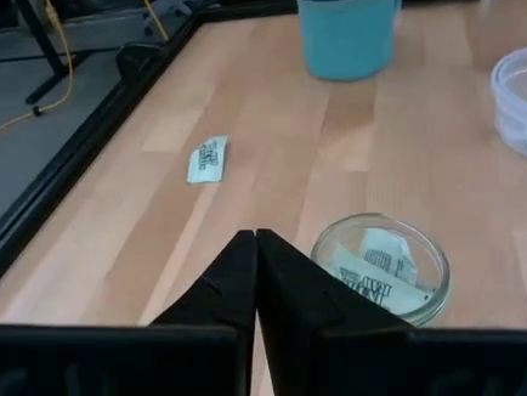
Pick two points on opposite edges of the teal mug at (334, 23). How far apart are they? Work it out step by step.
True size ~ 9.7 cm
Opposite edges: (301, 29), (396, 13)
Size in pixels = sqrt((396 - 301)**2 + (29 - 13)**2) = 96 px
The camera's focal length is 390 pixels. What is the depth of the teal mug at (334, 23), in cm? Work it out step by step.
Distance = focal length * true size / size in pixels = 390 * 9.7 / 96 = 39.4 cm
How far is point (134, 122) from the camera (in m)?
0.480
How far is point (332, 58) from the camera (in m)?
0.426
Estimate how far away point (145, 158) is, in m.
0.421
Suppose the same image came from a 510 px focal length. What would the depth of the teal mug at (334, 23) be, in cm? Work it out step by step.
Distance = focal length * true size / size in pixels = 510 * 9.7 / 96 = 51.5 cm
